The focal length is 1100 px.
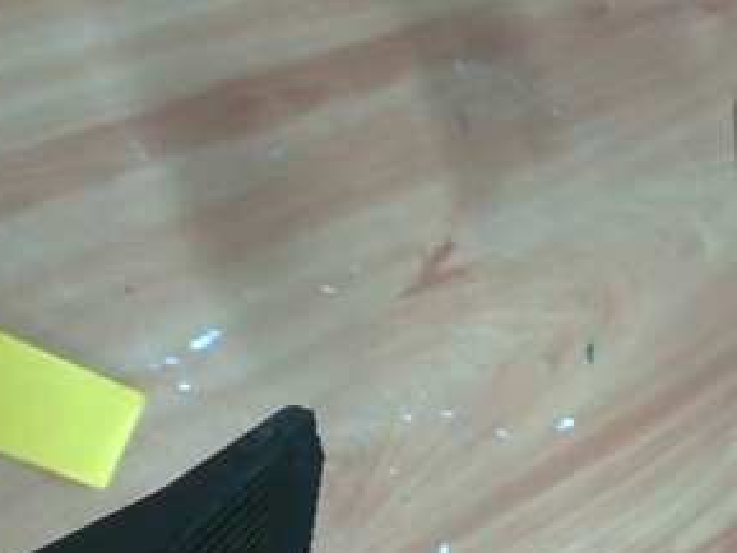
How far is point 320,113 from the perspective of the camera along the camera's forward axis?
31.8 cm

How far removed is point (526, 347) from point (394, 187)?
68 millimetres

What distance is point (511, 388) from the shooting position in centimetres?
34.6

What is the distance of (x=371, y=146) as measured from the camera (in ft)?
1.067

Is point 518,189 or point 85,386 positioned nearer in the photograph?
point 85,386

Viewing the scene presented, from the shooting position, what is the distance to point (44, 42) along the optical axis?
0.282 metres

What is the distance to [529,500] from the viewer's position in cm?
34.8

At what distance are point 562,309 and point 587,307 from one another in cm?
1.1

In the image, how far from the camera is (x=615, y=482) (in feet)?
1.199

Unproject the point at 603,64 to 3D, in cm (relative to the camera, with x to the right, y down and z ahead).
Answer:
(8.1, -7.2, 37.0)

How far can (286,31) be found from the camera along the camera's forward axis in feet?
1.030

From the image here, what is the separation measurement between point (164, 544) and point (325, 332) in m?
0.218

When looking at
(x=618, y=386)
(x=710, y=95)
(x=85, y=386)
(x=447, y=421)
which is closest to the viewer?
(x=85, y=386)

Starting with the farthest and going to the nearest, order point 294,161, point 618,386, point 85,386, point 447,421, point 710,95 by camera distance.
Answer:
point 710,95 → point 618,386 → point 447,421 → point 294,161 → point 85,386

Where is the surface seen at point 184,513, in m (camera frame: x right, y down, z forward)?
(-0.017, 0.022, 0.106)

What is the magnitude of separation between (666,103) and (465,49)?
0.087 metres

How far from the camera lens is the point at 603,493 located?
363 millimetres

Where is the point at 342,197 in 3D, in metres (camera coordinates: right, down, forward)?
(-0.006, -0.022, 0.320)

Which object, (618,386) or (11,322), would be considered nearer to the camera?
(11,322)

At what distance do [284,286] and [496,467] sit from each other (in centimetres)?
9.0

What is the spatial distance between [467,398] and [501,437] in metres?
0.018

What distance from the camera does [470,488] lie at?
1.107 ft
